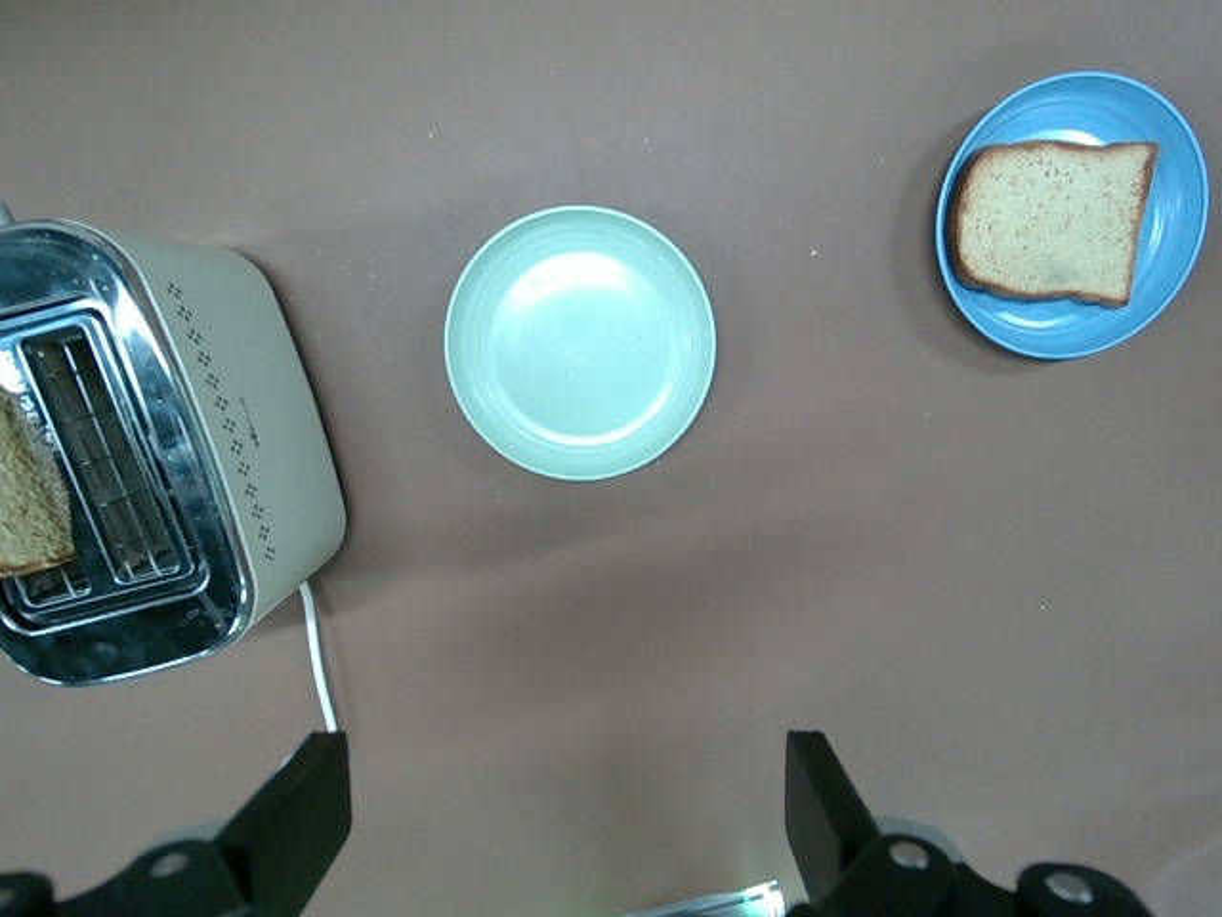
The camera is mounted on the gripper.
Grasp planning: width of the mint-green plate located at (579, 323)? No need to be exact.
~20 cm
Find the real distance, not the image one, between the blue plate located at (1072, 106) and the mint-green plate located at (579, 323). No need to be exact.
~39 cm
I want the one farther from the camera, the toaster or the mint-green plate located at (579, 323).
the mint-green plate
